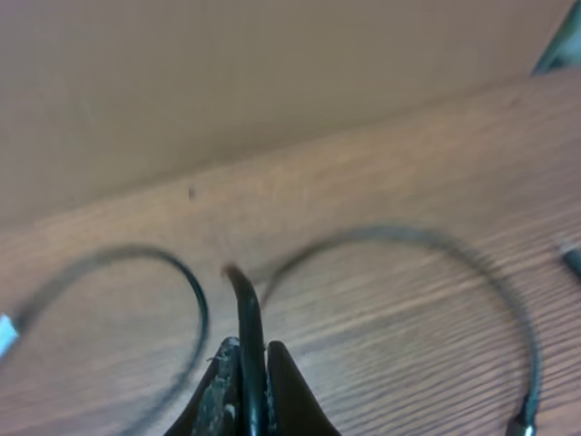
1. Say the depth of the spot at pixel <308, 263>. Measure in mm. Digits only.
284
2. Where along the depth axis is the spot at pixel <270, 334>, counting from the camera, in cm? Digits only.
25.5
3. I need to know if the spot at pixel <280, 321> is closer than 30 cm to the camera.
Yes.
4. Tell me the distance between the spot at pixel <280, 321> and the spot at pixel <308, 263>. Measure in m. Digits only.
0.047
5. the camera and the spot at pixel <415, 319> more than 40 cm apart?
No.
